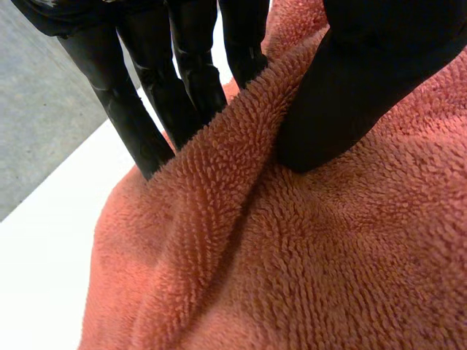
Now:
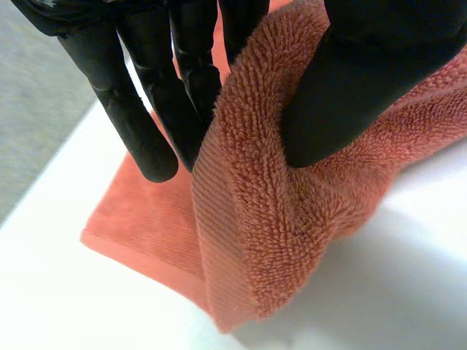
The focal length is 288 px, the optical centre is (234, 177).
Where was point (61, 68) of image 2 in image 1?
[24, 125]
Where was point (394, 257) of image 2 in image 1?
out of view
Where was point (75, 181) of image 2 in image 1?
[7, 265]
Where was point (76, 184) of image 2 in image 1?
[7, 269]
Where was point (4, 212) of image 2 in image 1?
out of view
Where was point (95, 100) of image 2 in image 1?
[61, 162]
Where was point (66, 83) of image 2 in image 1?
[27, 142]
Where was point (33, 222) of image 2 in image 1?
out of view
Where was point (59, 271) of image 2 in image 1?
out of view
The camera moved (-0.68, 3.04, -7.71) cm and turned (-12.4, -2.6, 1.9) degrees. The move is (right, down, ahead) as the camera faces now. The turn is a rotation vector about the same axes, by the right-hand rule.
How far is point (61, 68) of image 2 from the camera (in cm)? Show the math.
In image 1: (24, 125)
Lens distortion: small
Corrected for the turn = (24, 125) rotated by (12.4, 2.6, -1.9) degrees = (29, 67)
Parallax in x = 29 - 61 = -32 px
Pixels from centre = 29 - 234 = -205 px
Depth = (focal length * move right - pixels from centre * move ahead) / parallax = (288 * (-0.68) - (-205) * (-7.71)) / (-32) = (-195.84 - 1580.55) / (-32) = -1776.39 / (-32) = 55.5 cm
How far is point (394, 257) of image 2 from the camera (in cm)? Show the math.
In image 1: out of view, so can't triangulate
Estimated depth ~ 16.2 cm
